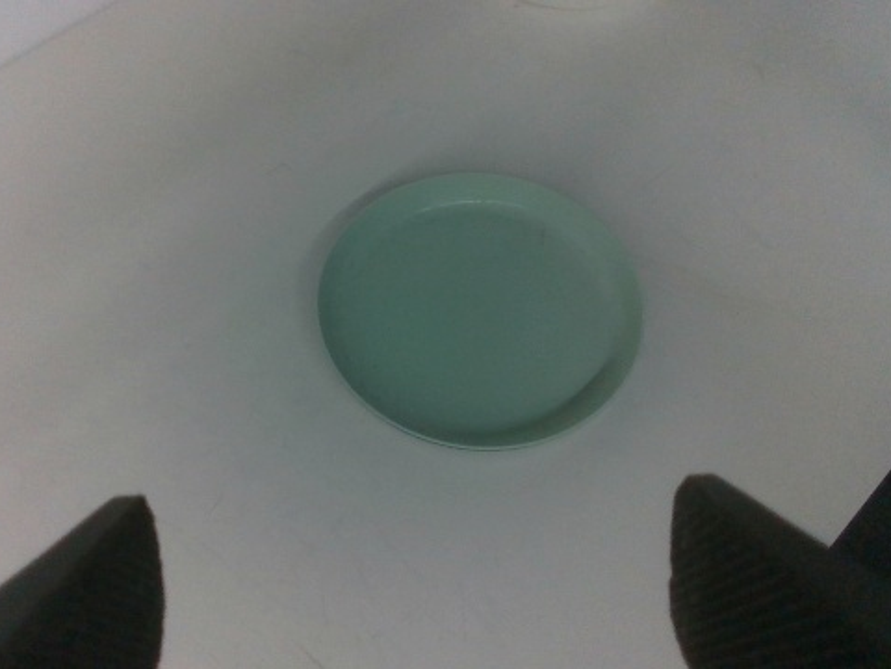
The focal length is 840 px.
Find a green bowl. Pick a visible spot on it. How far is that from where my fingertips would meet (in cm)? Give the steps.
Where the fingertips would meet: at (430, 540), depth ≈ 11.9 cm
Green bowl: at (481, 309), depth ≈ 50.0 cm
Ahead = object depth − fingertip depth = 50.0 − 11.9 = 38.1 cm
Right of the fingertips ≈ 4.2 cm
Down from the fingertips ≈ -4.6 cm
Straight-line distance = √(ahead² + right² + down²) = √(38.1² + 4.2² + (-4.6)²) = 38.6 cm
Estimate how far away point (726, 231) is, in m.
0.528
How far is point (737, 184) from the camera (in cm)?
54.7
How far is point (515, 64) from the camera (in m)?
0.615
